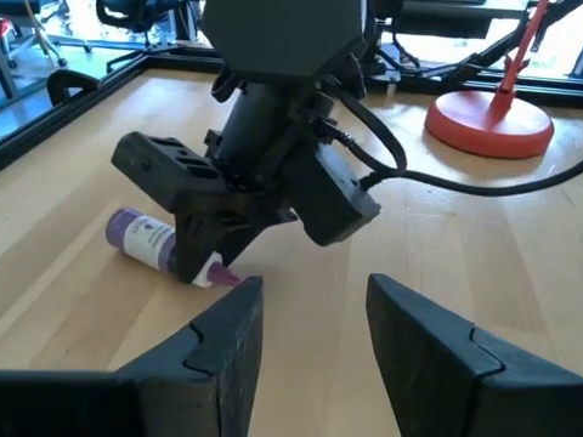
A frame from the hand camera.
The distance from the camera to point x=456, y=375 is 0.063 m.
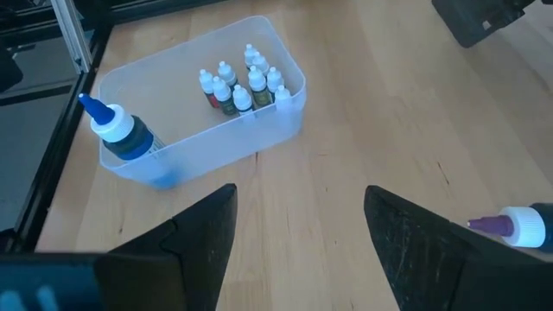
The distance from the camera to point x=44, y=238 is 0.279 m.
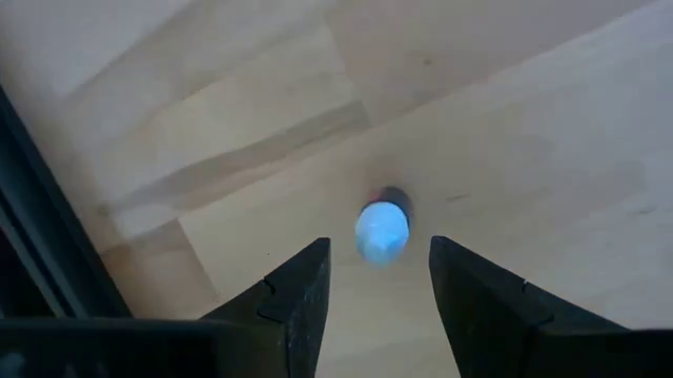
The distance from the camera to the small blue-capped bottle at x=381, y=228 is 0.121 m.
